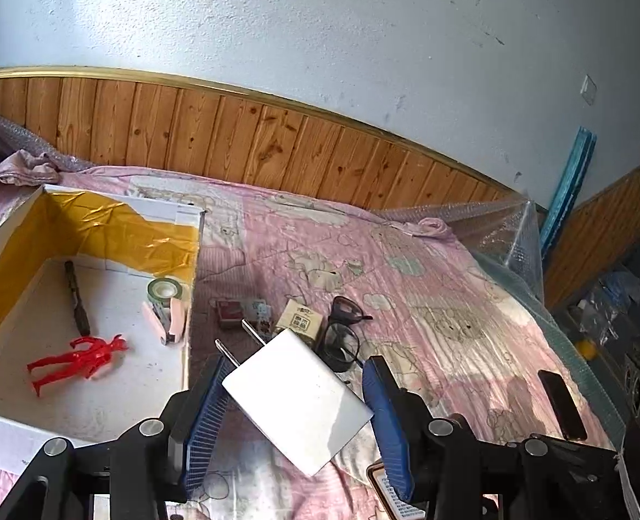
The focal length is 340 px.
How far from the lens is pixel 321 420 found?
0.09m

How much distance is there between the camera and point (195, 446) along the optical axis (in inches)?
2.85

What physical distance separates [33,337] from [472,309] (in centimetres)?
77.8

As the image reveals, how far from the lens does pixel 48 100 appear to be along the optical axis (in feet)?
1.62

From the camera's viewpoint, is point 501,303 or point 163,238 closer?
point 163,238

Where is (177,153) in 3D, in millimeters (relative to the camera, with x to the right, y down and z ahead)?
(-309, -237, 668)

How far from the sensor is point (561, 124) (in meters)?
0.86

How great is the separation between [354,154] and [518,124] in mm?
544

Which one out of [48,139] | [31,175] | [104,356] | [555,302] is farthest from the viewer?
[555,302]

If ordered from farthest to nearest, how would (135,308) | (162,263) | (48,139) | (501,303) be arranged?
1. (501,303)
2. (48,139)
3. (162,263)
4. (135,308)

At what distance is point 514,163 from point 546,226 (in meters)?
0.30

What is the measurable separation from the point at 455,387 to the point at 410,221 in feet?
1.80

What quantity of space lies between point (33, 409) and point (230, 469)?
0.676ft

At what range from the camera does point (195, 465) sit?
70mm

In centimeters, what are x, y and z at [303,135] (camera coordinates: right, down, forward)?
(-3.3, -28.0, 72.3)

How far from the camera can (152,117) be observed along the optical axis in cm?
60.4

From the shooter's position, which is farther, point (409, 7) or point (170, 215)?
point (409, 7)

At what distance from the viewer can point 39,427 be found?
200 millimetres

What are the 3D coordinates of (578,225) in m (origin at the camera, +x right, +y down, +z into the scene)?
(1.165, -0.166, 1.182)

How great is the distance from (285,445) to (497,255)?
1.13m

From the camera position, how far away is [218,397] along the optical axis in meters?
0.10

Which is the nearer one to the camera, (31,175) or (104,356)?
(104,356)

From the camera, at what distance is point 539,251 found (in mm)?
974
